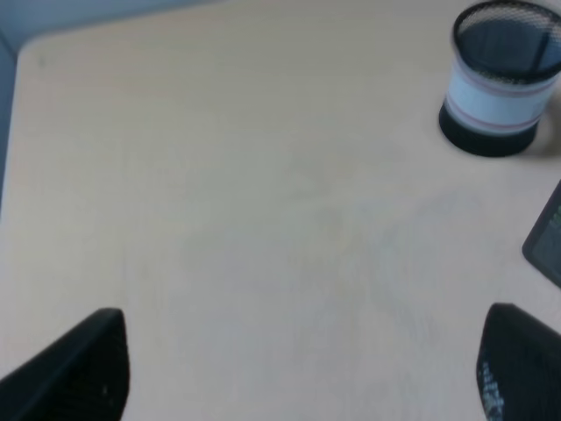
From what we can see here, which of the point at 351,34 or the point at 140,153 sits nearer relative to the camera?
the point at 140,153

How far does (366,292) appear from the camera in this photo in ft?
1.29

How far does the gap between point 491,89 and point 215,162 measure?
0.762 feet

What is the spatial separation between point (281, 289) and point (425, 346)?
10.9cm

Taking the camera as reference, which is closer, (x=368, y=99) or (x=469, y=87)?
(x=469, y=87)

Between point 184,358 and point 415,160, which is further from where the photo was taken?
point 415,160

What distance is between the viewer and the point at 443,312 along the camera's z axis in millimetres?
379

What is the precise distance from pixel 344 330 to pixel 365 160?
6.14 inches

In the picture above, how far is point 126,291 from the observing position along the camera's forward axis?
409 mm

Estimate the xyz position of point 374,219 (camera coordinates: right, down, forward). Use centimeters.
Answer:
(7.6, 1.0, 42.7)

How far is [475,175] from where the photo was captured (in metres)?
0.44

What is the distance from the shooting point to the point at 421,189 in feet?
1.44

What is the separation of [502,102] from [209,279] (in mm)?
256

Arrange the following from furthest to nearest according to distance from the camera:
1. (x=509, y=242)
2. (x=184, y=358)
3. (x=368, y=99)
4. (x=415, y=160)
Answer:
(x=368, y=99) → (x=415, y=160) → (x=509, y=242) → (x=184, y=358)

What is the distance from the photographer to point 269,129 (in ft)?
1.61

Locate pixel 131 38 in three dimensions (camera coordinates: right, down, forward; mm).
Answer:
(-162, -185, 585)

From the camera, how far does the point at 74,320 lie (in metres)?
0.40

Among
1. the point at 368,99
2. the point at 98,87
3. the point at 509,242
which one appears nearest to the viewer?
the point at 509,242

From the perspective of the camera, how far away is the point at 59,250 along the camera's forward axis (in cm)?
43.6

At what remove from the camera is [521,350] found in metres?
0.09

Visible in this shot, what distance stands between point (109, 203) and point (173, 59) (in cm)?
18.4

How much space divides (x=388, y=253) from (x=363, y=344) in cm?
7.5

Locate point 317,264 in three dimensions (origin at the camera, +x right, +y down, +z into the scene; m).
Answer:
(0.029, 0.044, 0.409)
